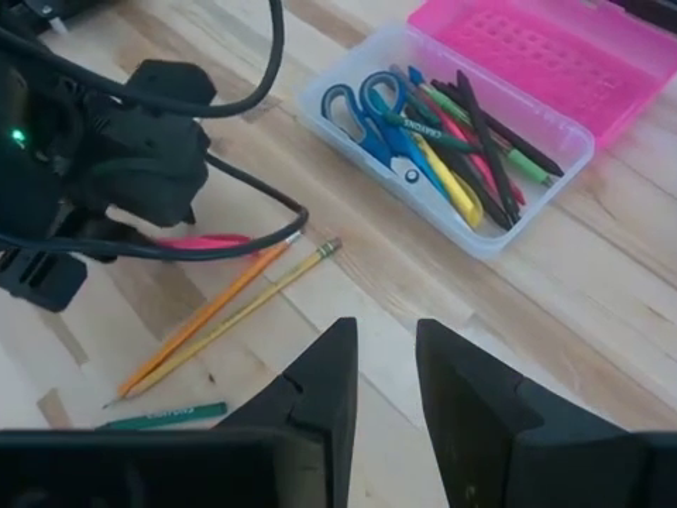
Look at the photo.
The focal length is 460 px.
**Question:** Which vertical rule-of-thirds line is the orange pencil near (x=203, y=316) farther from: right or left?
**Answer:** right

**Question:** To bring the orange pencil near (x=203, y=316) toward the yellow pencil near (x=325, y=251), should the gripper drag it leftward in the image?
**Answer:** no

